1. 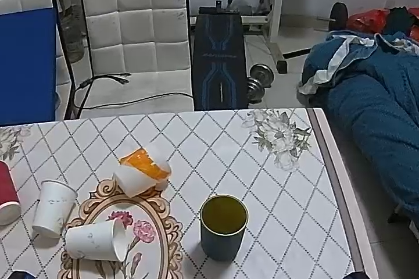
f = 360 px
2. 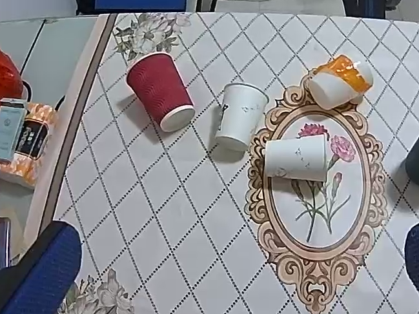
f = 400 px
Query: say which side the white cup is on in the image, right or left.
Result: right
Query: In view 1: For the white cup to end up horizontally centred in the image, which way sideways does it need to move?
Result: right
